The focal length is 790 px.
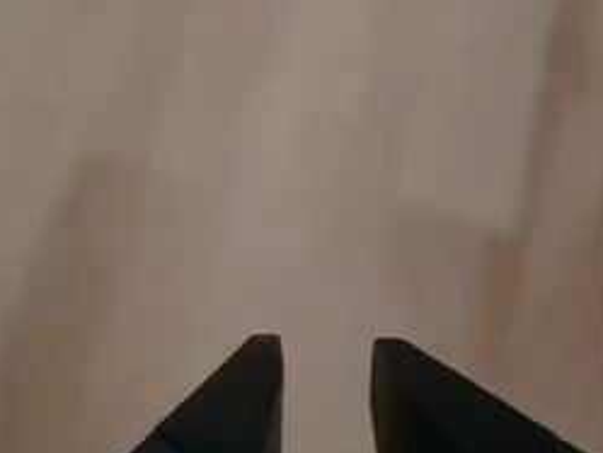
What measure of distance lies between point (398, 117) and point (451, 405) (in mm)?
192

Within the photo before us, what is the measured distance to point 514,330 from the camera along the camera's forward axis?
26.0 centimetres

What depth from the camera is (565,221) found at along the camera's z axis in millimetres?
278

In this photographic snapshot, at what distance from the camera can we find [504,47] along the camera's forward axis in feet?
0.947

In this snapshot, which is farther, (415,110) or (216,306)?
(415,110)

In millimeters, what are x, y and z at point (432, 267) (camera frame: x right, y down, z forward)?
(42, 13, 255)

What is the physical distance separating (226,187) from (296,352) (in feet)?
0.177

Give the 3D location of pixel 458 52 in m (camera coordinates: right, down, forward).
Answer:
(0.055, -0.062, 0.281)

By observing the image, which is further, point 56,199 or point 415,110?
point 415,110

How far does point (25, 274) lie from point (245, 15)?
10.9cm

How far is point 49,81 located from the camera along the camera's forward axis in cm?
22.9

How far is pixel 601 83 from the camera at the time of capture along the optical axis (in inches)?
11.79

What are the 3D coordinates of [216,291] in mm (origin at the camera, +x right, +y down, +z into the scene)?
(-25, 19, 230)

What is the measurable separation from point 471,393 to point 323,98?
7.17 inches

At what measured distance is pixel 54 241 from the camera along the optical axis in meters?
0.218

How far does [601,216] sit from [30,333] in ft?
0.649

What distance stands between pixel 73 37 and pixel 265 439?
0.190 meters

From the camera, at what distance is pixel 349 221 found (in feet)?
0.820

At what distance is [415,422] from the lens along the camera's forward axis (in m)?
0.085

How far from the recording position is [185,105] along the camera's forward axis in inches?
9.51
